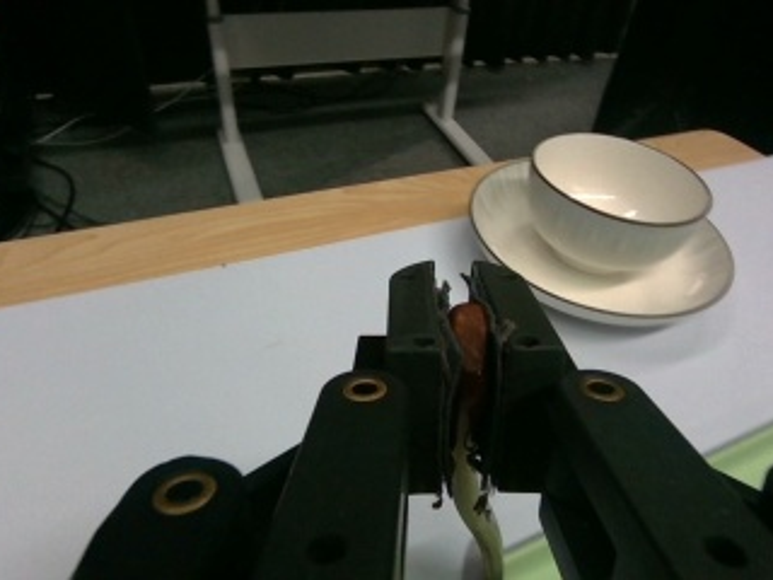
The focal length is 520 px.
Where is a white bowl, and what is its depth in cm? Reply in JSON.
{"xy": [622, 201], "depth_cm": 38.0}
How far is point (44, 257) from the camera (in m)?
0.37
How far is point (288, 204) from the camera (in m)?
0.44
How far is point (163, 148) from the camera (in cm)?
163.1
